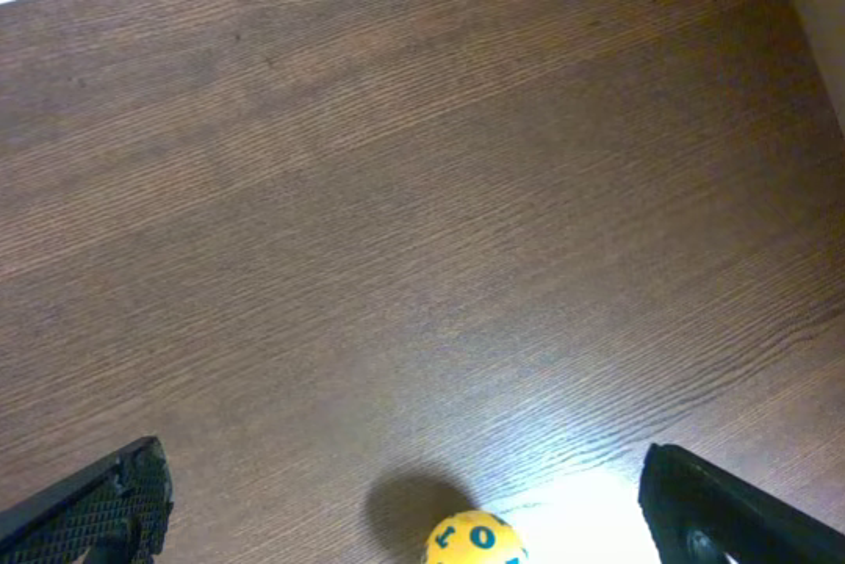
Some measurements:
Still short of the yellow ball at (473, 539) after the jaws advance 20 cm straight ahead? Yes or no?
no
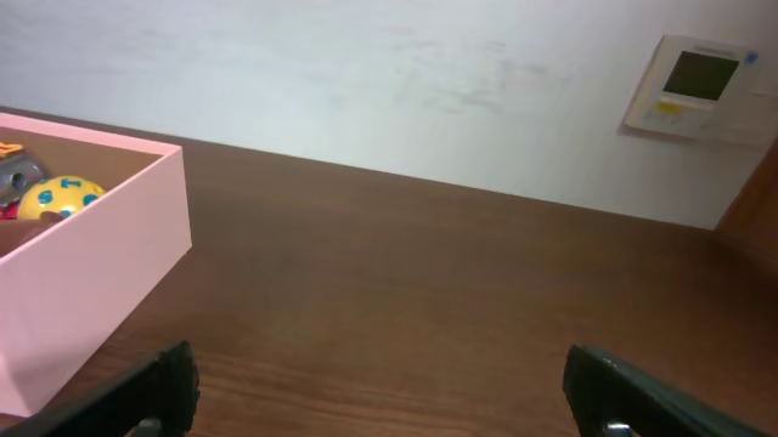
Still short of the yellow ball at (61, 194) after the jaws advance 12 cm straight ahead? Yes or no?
yes
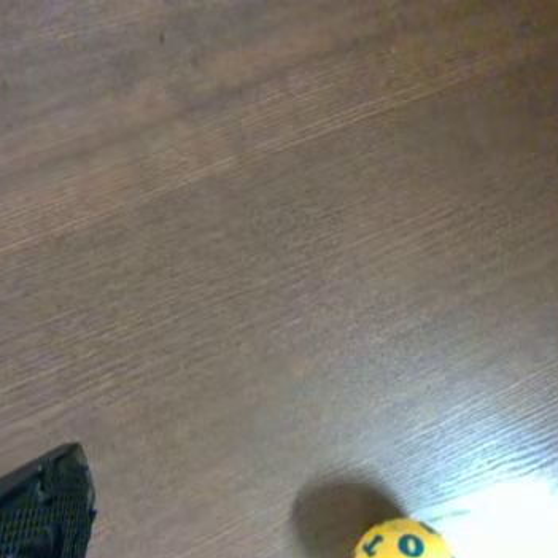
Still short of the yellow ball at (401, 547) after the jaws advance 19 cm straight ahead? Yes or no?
no
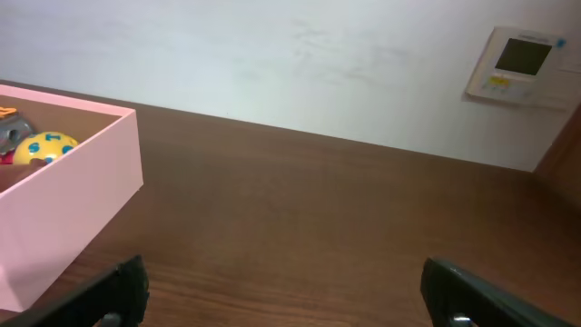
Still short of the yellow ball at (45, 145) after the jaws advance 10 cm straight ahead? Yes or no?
yes
